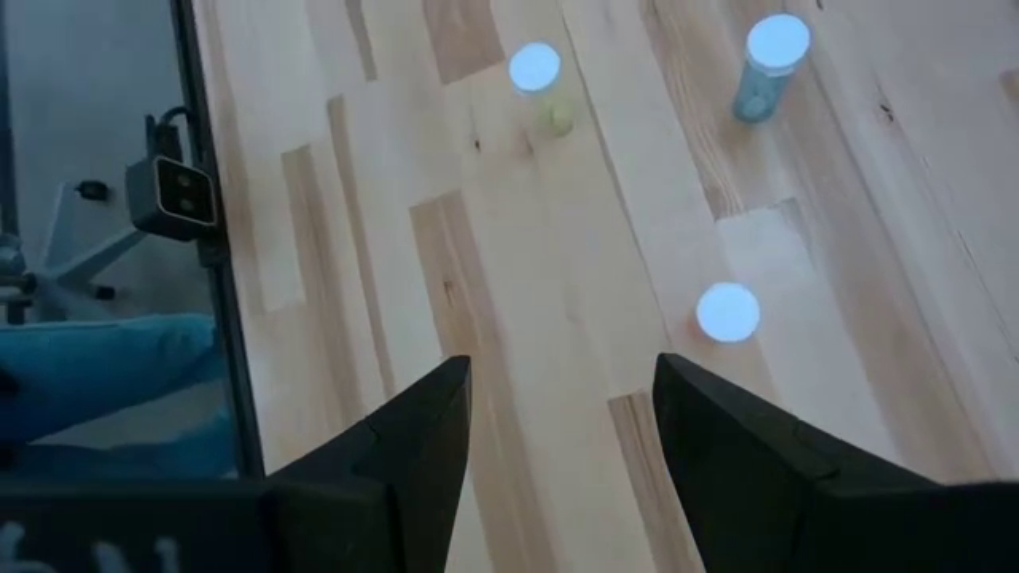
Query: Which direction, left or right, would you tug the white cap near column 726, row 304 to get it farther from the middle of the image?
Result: right
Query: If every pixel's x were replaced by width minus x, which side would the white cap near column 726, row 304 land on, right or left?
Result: left
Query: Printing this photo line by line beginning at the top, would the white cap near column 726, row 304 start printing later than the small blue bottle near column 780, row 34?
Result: yes
